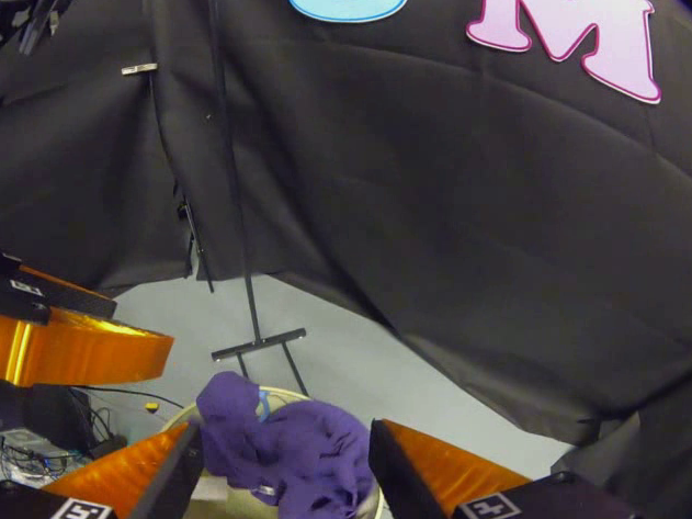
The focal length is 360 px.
### Give an estimate of the distance between pixel (348, 196) and pixel (494, 278). Answer in metres.
0.383 m

### how far past pixel (526, 202) is pixel (297, 259), depth-wise
Answer in metres.
0.441 m

### Give the 3D distance separating pixel (517, 351) and pixel (298, 305). Answer in metres.
0.644 m

